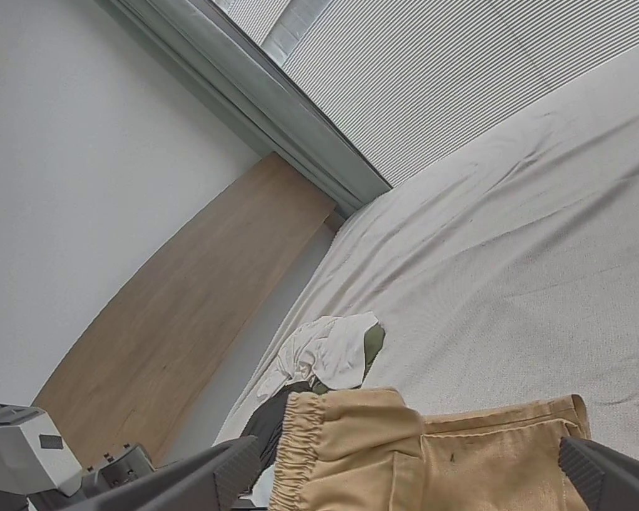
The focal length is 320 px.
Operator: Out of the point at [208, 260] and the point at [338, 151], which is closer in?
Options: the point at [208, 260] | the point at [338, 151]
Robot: the point at [208, 260]
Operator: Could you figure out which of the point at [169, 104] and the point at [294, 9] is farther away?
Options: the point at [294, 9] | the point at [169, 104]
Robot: the point at [169, 104]
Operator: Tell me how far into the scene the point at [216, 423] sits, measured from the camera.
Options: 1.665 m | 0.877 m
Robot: 0.877 m
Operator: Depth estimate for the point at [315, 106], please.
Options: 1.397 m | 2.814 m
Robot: 1.397 m
